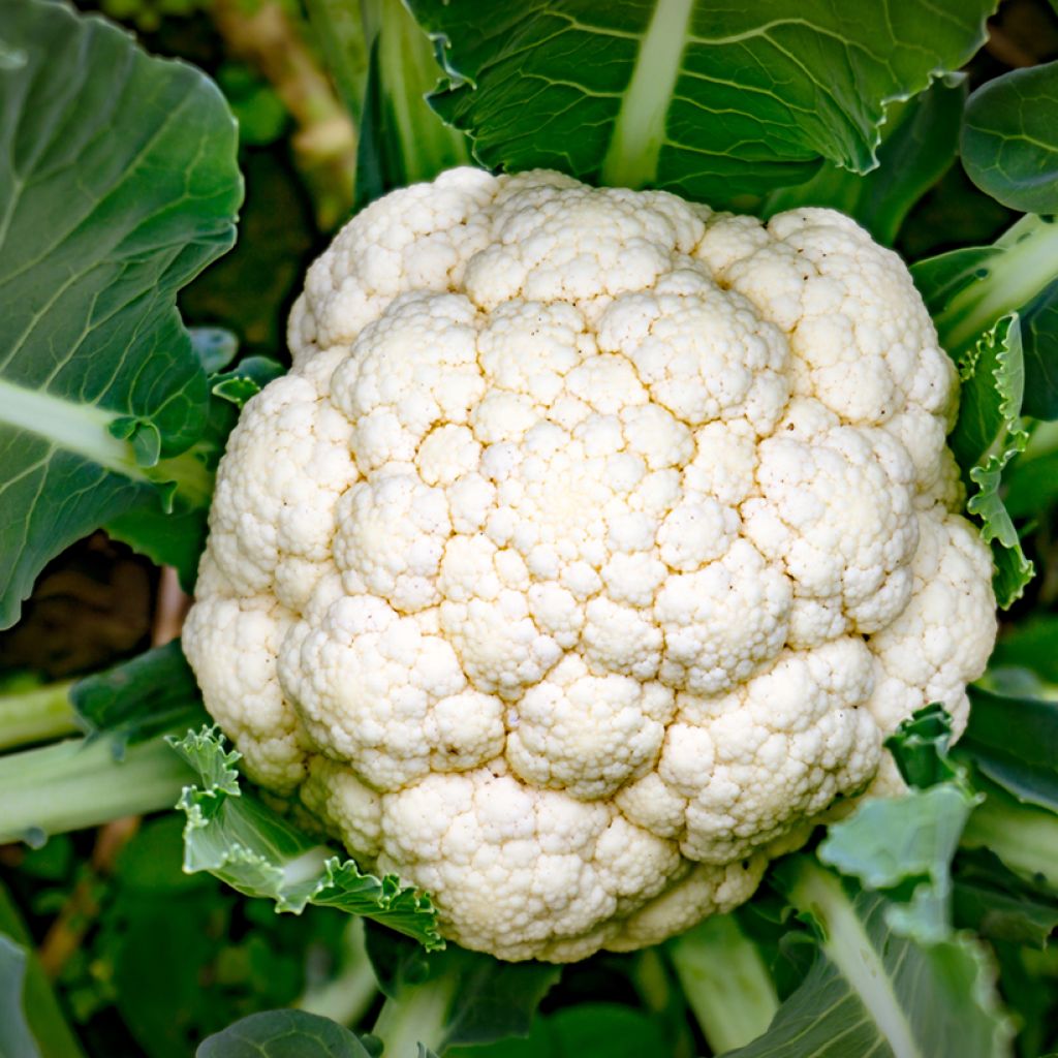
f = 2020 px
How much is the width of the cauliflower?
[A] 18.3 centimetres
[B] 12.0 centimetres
[A] 18.3 centimetres
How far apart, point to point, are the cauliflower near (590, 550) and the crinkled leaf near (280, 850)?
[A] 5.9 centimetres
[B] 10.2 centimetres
[B] 10.2 centimetres
